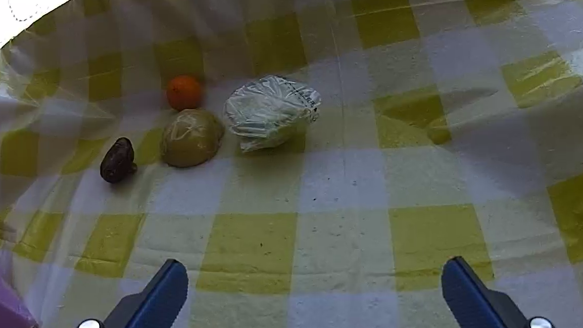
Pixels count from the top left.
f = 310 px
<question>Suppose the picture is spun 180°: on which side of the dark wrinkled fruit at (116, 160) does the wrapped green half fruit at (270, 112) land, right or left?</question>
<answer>left</answer>
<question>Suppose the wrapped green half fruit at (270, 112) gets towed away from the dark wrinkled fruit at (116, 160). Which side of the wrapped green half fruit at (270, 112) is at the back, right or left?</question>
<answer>left</answer>
